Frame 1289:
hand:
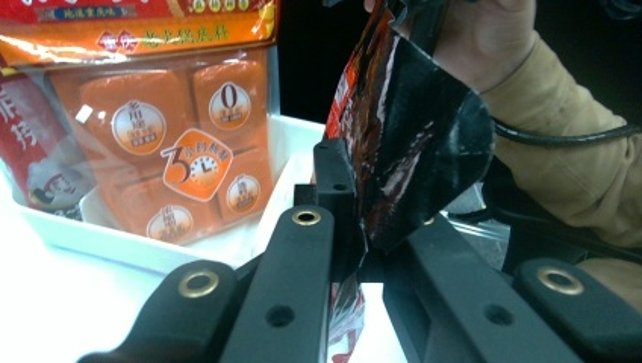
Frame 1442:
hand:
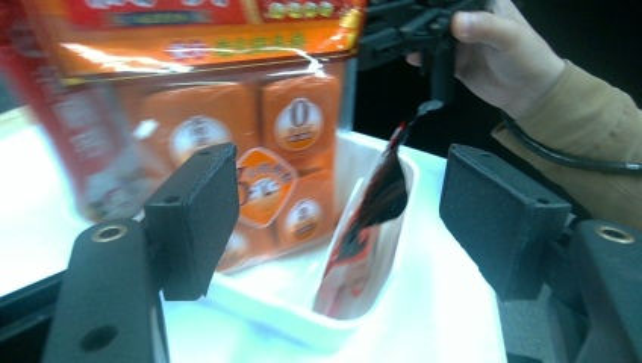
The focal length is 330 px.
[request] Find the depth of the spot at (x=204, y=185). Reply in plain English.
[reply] The spot at (x=204, y=185) lies at roughly 3.2 in from the camera.
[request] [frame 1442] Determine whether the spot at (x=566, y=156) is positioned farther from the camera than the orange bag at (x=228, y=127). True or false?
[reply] true
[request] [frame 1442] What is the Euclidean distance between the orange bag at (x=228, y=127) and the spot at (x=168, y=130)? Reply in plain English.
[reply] The direct distance between the orange bag at (x=228, y=127) and the spot at (x=168, y=130) works out to 1.4 in.
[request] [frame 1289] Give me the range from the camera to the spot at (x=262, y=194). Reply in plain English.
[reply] The distance between the lens and the spot at (x=262, y=194) is 12.3 in.
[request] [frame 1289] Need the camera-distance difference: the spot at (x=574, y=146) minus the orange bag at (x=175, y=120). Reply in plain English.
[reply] From the camera, the spot at (x=574, y=146) is more distant than the orange bag at (x=175, y=120) by 2.6 in.
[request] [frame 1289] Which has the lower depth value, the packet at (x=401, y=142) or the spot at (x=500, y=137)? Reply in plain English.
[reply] Comparing the packet at (x=401, y=142) with the spot at (x=500, y=137), the nearer to the camera is the packet at (x=401, y=142).
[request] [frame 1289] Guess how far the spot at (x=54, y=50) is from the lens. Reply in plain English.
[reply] The estimated depth of the spot at (x=54, y=50) from the camera is 7.1 in.
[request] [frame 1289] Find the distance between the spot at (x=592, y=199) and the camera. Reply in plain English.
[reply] The spot at (x=592, y=199) appears at a camera distance of 12.8 in.
